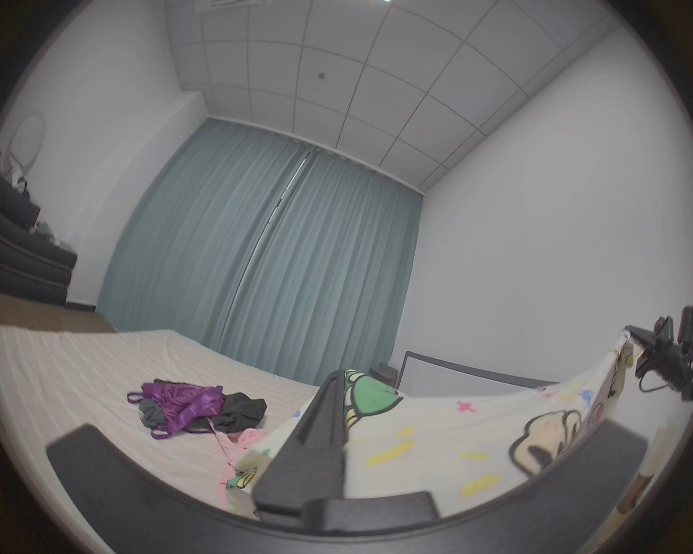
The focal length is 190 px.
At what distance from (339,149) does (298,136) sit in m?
0.560

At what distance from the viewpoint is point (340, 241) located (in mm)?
1921

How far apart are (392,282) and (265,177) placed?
1.830m

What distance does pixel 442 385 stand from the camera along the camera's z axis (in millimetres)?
1016

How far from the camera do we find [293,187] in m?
1.905

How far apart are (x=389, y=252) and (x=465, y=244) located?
2.825 feet

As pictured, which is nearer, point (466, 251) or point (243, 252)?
point (466, 251)

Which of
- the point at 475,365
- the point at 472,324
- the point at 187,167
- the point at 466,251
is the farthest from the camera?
the point at 187,167

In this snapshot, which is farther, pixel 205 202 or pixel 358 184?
pixel 358 184

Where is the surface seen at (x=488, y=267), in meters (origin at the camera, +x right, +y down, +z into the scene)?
(0.942, -0.062, 1.042)

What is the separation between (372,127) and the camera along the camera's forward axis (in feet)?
5.553

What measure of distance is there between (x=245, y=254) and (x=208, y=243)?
41.1 centimetres

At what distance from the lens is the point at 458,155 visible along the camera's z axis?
1.639 metres

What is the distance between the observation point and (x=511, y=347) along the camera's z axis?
2.336 feet

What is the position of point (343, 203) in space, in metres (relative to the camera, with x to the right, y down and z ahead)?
(-0.025, -0.827, 2.024)

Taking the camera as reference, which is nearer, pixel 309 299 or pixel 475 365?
pixel 475 365

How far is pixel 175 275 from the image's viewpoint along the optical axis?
1.424m

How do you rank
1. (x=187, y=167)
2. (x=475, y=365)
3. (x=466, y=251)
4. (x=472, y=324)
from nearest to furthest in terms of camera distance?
(x=475, y=365) → (x=472, y=324) → (x=466, y=251) → (x=187, y=167)

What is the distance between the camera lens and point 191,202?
158.1cm

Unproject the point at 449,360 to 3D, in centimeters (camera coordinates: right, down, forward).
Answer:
(69.7, 56.0, 108.1)

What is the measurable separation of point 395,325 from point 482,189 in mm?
1548

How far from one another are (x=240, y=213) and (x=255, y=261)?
547mm

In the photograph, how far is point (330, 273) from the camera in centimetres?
183.2
